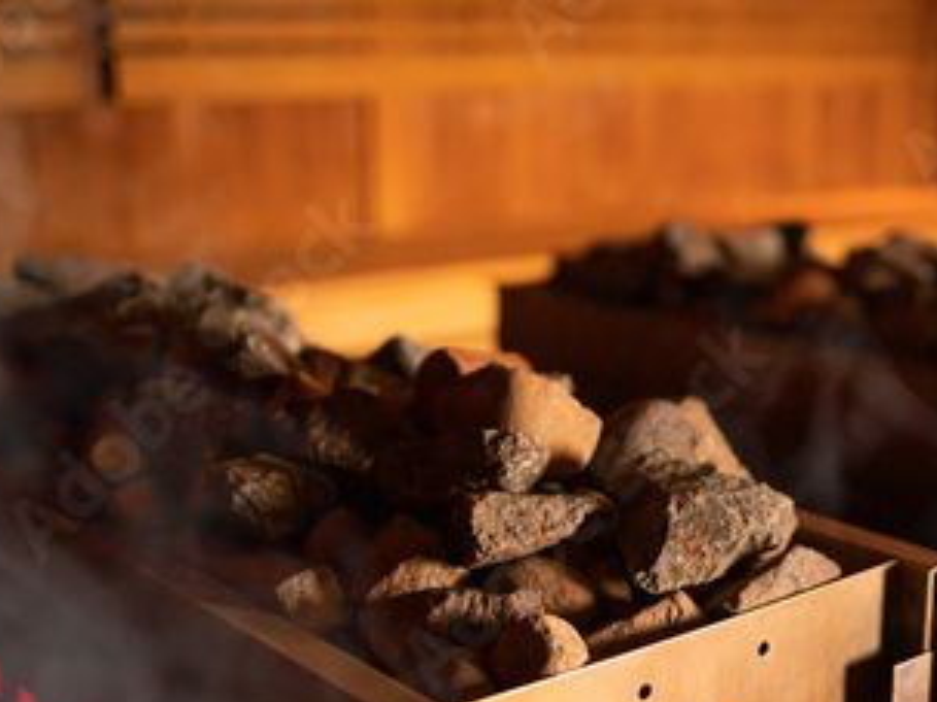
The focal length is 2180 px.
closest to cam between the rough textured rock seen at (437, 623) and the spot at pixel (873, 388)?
I'd say the rough textured rock seen at (437, 623).

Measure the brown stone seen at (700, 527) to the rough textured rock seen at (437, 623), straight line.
About 0.16m, straight-line.

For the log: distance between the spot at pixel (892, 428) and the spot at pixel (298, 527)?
Approximately 0.63m.

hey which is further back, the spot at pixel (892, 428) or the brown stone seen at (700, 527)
the spot at pixel (892, 428)

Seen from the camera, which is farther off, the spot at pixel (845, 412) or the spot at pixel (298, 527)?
the spot at pixel (845, 412)

